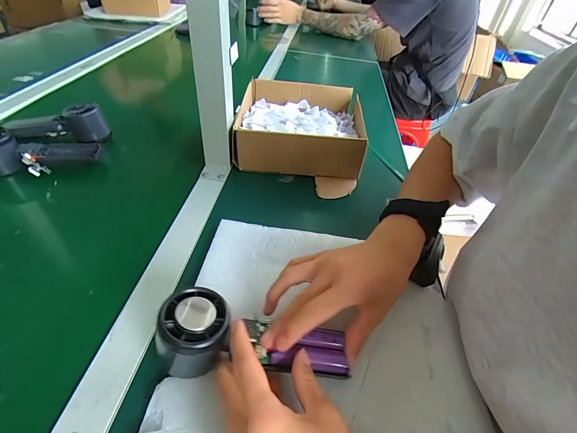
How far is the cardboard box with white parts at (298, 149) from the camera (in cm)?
55.8
